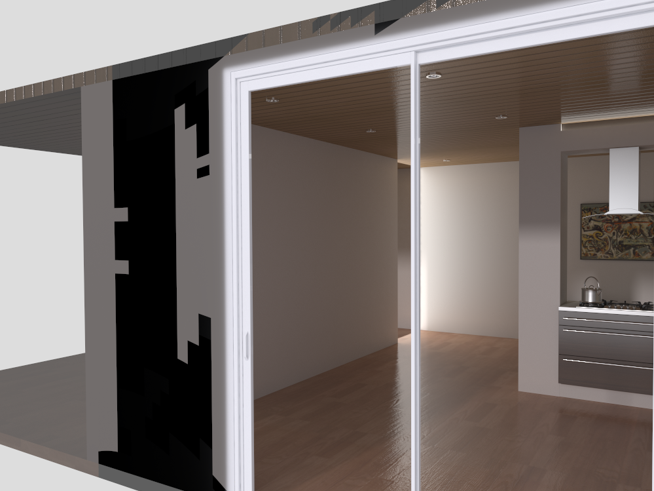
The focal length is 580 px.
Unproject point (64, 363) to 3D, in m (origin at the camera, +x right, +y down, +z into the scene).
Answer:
(-3.32, 1.49, 7.35)

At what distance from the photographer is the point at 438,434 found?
4.71 meters

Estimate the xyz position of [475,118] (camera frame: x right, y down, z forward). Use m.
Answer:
(1.39, -1.18, 5.45)

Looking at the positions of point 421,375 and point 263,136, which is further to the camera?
point 421,375

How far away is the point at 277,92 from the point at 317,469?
2.74 meters

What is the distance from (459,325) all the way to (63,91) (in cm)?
692

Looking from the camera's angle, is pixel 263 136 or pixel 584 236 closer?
pixel 263 136

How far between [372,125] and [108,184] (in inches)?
108

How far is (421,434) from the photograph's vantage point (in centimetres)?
473

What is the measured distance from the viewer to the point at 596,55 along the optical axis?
348 cm

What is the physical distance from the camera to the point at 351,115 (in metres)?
5.26

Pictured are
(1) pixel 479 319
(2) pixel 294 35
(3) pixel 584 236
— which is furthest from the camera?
(1) pixel 479 319

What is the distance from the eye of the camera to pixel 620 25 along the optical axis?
7.88ft

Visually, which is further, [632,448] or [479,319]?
[479,319]

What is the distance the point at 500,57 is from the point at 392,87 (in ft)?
3.03

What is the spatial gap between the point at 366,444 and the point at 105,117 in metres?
3.09

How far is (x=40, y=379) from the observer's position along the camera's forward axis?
656cm

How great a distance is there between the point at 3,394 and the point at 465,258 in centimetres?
658

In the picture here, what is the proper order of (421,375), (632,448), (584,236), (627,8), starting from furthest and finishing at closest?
(584,236), (421,375), (632,448), (627,8)

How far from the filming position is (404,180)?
32.1 ft

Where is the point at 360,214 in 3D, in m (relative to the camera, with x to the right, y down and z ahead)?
(0.43, -0.41, 7.56)

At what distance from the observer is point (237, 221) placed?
345 cm

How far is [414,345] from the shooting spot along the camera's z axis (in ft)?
9.48
